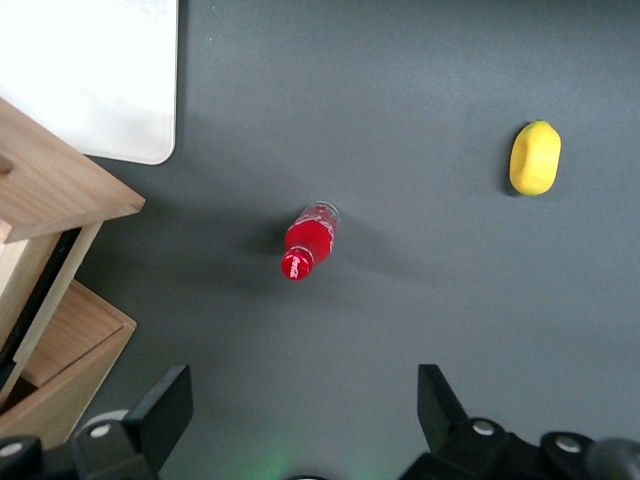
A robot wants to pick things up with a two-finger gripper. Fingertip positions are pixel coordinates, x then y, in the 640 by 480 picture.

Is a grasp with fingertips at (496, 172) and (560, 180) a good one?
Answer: Yes

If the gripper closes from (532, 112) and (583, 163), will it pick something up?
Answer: No

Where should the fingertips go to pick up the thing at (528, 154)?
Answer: [[502, 154], [561, 169]]

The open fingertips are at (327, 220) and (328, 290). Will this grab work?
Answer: No

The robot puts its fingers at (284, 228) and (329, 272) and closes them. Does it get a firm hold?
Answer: Yes

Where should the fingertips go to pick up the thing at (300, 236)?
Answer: [[270, 244], [335, 259]]

